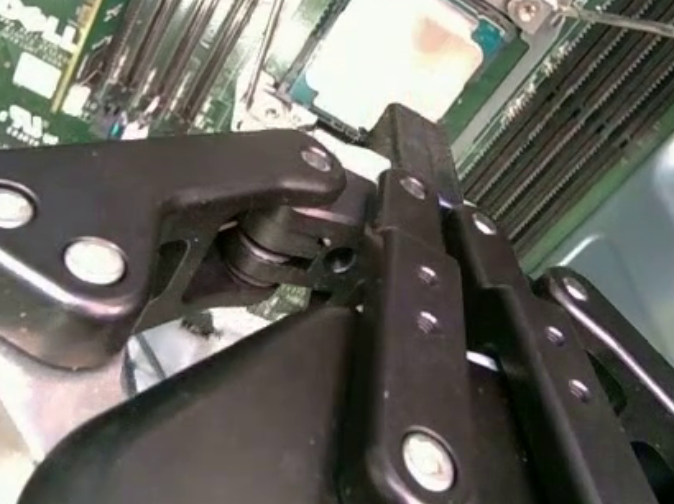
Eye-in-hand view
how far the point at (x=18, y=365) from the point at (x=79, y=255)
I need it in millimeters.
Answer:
13 millimeters
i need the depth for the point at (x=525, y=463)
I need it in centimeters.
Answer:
7.9 centimeters
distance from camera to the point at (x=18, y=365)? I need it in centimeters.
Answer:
6.9 centimeters
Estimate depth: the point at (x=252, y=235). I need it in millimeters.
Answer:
109 millimeters
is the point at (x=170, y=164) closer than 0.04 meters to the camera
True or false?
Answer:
False
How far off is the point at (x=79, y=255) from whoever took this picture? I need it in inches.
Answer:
2.7 inches
